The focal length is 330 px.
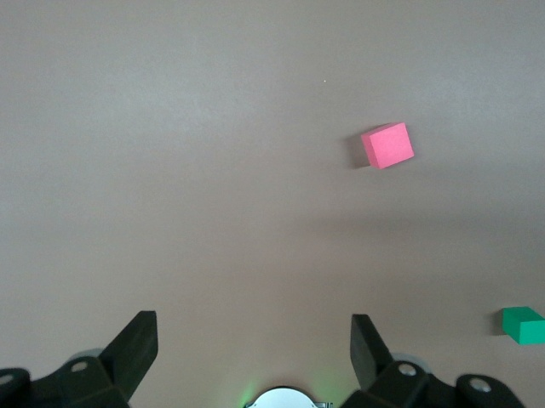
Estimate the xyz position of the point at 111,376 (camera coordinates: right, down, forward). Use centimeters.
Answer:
(-5.7, 5.9, 11.4)

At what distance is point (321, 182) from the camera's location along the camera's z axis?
2.013 feet

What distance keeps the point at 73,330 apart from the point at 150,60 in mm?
575

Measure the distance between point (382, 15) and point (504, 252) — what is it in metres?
0.497

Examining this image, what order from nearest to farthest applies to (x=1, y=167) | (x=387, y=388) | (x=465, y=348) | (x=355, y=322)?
(x=387, y=388) → (x=355, y=322) → (x=1, y=167) → (x=465, y=348)

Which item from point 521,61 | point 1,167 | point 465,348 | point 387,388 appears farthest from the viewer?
point 465,348

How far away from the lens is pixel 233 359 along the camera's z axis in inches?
27.78

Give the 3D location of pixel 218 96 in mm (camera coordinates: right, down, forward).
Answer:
(-100, -197, 583)

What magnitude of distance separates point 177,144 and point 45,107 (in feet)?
0.810

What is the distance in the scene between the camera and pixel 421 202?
0.618 m

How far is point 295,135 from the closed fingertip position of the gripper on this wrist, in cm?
47.5

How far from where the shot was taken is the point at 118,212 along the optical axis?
0.636 m

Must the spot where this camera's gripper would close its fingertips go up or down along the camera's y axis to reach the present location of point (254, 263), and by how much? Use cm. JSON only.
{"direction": "down", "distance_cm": 4.7}

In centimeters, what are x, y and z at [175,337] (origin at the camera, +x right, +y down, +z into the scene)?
(-21.1, 27.7, 69.7)

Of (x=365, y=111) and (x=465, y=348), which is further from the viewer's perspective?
(x=465, y=348)

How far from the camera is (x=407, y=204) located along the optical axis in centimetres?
62.0

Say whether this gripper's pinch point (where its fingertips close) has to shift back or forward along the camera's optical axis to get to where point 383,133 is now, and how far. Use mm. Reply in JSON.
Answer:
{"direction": "forward", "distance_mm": 369}

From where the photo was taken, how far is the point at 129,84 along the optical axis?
1.907ft

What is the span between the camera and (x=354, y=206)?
2.043 feet

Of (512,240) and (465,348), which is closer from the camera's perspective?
(512,240)

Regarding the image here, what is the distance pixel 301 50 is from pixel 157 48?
250mm

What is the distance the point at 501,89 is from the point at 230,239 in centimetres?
55.6

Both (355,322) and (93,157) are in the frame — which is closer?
(355,322)

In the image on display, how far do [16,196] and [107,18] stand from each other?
37.8 cm

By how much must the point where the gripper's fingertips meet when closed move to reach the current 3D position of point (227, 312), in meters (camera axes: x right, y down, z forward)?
(-0.087, 0.154, 0.516)

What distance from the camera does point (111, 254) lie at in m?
0.656

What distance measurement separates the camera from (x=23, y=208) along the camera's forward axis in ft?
2.091
